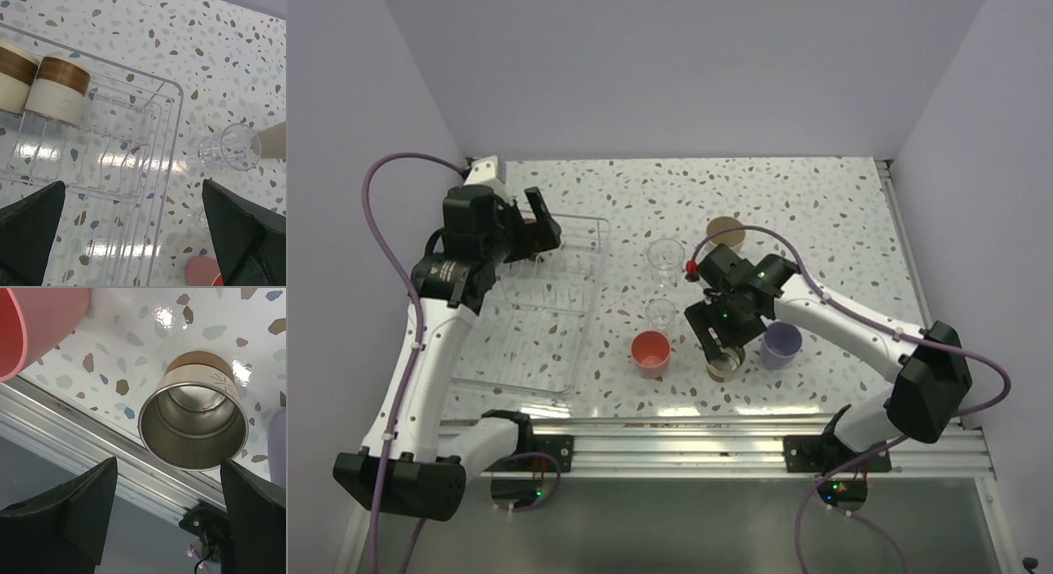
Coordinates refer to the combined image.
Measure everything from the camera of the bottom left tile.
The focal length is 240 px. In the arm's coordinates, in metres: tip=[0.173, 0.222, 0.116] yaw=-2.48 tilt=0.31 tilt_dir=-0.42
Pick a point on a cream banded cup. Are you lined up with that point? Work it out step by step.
Cream banded cup: at (193, 420)
Spot straight below the gripper: (185, 392)
Offset right in the picture ≈ 0.010 m
Offset up in the picture ≈ -0.021 m
Picture right, in the arm's axes = (cos(yaw), sin(yaw)) = (cos(-2.48), sin(-2.48)) = (-0.789, -0.614)
Picture up, in the arm's axes = (-sin(yaw), cos(yaw)) = (0.614, -0.789)
Move = offset right × picture right + offset up × picture up = 0.010 × (-0.789, -0.614) + (-0.021) × (0.614, -0.789) = (-0.021, 0.010) m
Target = tip + move = (0.173, 0.222) + (-0.021, 0.010) = (0.152, 0.232) m
Length of the move = √((-0.021)² + 0.010²) = 0.023 m
Lined up (within 0.02 m)? 0.023 ≥ 0.02, so no
